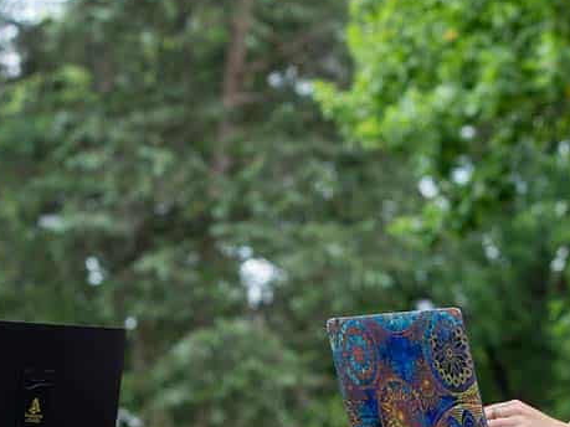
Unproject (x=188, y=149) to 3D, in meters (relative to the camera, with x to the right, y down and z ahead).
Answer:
(-1.44, -0.95, 26.65)

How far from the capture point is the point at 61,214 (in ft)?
86.2

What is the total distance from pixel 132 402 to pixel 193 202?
306cm

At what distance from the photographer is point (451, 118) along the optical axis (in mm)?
17330

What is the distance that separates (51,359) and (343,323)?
53 centimetres

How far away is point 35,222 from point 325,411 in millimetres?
5161

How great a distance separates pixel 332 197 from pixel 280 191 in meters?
1.02

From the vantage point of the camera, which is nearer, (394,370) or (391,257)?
(394,370)

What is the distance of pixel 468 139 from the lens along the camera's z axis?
59.2ft

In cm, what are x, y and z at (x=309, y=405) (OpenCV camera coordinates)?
(35, 272, 2536)

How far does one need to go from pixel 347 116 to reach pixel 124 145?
5.59 m

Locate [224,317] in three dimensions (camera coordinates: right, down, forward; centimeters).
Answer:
(-88, 149, 2577)

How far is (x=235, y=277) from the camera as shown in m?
26.2

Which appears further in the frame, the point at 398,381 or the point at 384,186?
the point at 384,186

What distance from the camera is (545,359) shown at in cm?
2820

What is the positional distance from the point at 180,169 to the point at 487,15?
1012cm

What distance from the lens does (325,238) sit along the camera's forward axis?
25.3 meters

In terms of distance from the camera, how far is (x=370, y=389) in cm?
305

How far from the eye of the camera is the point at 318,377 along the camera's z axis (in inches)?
1007

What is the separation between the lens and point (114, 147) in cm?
2626

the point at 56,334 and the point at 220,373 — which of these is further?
the point at 220,373
